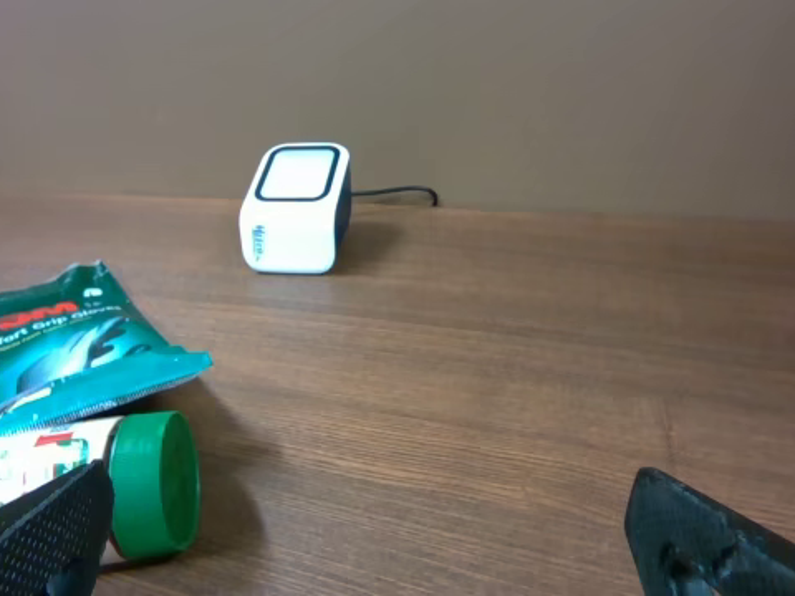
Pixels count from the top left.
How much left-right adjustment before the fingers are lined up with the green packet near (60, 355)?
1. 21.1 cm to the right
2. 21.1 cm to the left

2

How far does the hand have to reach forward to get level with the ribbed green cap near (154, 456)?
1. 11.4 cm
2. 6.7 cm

1

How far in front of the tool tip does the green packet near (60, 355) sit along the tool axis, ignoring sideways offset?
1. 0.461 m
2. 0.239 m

2

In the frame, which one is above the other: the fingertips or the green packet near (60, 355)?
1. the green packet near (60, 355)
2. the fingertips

1

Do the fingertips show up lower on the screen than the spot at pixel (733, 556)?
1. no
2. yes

1

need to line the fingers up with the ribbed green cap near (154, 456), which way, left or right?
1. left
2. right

1

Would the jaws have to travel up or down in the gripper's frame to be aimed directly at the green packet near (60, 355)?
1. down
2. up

1

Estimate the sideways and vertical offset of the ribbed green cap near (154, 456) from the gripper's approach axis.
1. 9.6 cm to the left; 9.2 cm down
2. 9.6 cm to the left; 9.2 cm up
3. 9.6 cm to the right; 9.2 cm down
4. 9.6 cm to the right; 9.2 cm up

1

